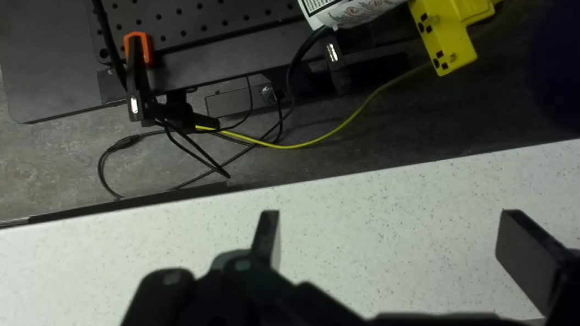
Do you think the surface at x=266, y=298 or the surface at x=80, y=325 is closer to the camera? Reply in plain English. The surface at x=266, y=298 is closer to the camera.
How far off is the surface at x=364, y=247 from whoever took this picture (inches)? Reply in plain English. I'd estimate 15 inches.
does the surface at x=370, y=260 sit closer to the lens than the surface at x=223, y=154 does Yes
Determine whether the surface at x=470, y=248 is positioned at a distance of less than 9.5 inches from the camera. No
